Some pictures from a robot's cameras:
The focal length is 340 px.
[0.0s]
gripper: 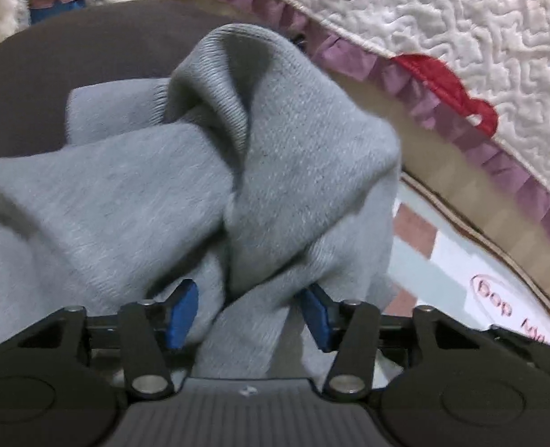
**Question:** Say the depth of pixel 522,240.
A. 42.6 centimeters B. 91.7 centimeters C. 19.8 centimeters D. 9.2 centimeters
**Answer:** A. 42.6 centimeters

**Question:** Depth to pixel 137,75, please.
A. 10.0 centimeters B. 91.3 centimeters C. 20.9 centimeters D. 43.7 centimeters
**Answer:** C. 20.9 centimeters

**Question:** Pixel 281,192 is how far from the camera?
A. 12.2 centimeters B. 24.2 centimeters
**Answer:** A. 12.2 centimeters

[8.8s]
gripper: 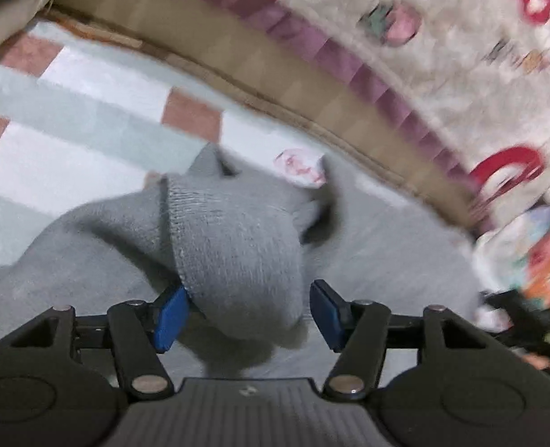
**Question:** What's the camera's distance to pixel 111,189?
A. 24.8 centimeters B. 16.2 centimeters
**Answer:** A. 24.8 centimeters

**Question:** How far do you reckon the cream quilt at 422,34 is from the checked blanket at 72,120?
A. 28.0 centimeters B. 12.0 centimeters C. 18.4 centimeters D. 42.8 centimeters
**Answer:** D. 42.8 centimeters

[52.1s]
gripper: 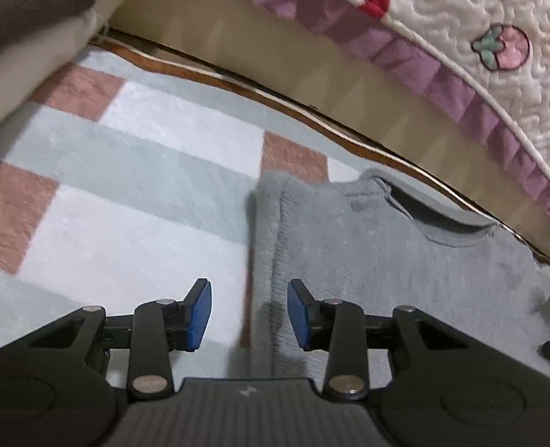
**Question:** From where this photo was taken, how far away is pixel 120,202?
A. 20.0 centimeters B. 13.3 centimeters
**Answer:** A. 20.0 centimeters

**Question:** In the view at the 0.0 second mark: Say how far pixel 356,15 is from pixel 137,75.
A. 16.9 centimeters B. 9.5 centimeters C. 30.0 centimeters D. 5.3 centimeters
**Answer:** C. 30.0 centimeters

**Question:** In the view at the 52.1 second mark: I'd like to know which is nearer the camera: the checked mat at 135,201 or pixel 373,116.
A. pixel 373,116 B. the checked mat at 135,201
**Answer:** B. the checked mat at 135,201

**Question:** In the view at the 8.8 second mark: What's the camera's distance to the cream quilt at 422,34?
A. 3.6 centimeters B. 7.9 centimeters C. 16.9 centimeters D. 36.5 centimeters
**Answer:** D. 36.5 centimeters

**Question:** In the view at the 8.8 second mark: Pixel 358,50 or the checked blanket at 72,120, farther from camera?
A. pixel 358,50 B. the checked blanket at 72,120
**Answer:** A. pixel 358,50

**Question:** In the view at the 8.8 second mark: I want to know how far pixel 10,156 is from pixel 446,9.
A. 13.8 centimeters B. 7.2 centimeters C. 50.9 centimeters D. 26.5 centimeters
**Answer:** C. 50.9 centimeters

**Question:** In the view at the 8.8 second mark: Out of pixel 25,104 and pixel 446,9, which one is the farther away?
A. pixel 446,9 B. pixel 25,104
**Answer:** A. pixel 446,9

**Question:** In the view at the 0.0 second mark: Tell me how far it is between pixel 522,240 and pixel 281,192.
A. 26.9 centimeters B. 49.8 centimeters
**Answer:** B. 49.8 centimeters

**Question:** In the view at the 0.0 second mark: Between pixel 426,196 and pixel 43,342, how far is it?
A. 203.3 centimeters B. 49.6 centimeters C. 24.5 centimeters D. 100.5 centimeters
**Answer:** B. 49.6 centimeters

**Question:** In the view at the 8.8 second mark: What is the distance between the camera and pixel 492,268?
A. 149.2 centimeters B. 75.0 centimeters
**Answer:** B. 75.0 centimeters

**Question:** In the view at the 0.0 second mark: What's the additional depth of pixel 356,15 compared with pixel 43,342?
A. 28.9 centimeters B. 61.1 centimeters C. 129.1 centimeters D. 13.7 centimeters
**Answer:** A. 28.9 centimeters

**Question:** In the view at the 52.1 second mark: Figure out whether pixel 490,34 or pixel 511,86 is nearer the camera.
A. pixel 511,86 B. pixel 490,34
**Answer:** B. pixel 490,34

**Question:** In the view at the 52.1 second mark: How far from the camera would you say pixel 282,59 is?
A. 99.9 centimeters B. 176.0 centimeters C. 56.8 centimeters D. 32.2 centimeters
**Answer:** D. 32.2 centimeters

